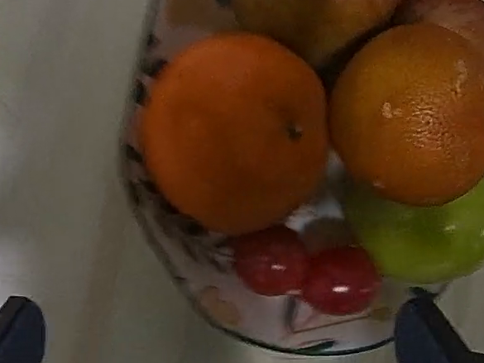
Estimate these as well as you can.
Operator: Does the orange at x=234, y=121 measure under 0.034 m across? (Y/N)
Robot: N
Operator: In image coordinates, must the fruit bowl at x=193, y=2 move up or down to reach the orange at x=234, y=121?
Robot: down
